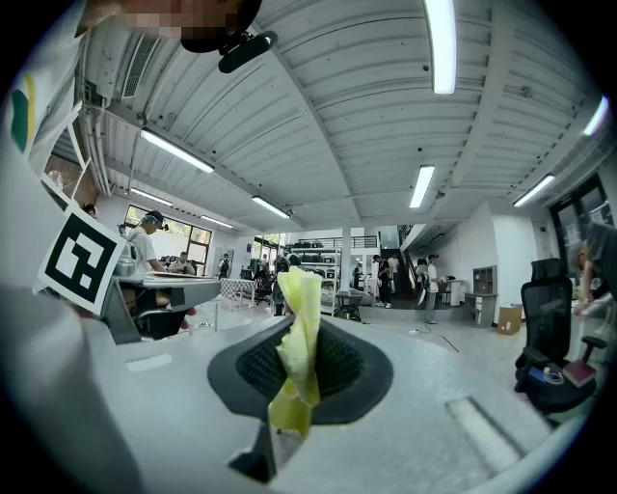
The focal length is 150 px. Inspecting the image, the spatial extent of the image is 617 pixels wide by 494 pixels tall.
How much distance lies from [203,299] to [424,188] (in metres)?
2.737

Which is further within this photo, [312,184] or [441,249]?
[441,249]

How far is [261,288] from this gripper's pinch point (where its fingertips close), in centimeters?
469.6

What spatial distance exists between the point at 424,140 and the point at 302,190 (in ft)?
7.807

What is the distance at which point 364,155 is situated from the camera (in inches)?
75.41

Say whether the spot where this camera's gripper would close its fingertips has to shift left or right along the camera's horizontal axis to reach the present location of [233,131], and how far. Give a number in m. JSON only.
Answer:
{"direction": "left", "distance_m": 0.974}

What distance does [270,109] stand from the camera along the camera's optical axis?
1319 millimetres

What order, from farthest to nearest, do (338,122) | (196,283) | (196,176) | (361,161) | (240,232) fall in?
(240,232) > (196,176) > (361,161) > (338,122) > (196,283)

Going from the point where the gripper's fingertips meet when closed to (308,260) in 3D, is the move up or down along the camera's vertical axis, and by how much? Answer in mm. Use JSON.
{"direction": "down", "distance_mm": 428}

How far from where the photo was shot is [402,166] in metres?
1.953

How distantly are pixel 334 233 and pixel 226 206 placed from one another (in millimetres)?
3616

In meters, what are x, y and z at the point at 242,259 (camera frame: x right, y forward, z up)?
(-2.158, 4.802, -0.537)

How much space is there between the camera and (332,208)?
3.775 m

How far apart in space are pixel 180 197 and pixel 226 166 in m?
2.060

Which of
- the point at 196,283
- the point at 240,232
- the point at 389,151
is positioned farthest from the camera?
the point at 240,232

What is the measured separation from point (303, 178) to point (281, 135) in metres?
1.024

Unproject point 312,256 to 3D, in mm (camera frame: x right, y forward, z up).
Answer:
(231, 4202, -366)

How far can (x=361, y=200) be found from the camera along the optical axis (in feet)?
10.466

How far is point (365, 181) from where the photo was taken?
8.306 feet

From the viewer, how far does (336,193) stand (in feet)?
9.969

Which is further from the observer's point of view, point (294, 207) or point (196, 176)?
point (294, 207)

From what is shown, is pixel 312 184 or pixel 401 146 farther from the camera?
pixel 312 184

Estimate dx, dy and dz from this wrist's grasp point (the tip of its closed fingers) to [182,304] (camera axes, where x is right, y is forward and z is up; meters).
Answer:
(-0.120, 0.012, -0.010)

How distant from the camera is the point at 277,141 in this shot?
1814 mm

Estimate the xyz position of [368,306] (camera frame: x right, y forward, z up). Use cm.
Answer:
(181.3, 375.6, -178.3)

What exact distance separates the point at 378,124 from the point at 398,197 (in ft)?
6.300

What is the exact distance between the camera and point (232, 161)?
7.263 feet
